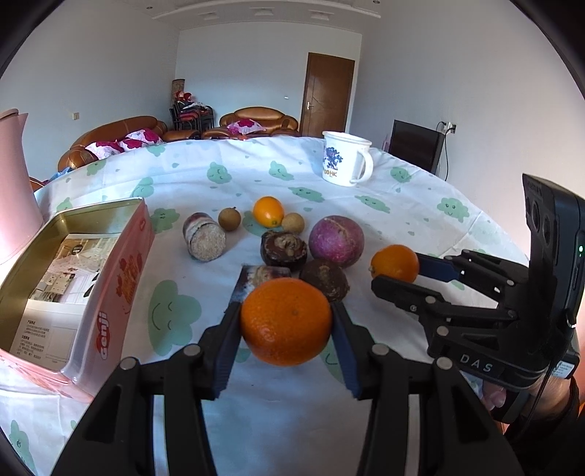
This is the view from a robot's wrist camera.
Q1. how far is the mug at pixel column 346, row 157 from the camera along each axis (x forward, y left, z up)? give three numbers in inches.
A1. [14.8, -4.3, 6.7]

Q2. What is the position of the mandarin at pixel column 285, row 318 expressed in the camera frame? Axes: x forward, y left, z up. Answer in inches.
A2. [3.8, 0.0, -1.2]

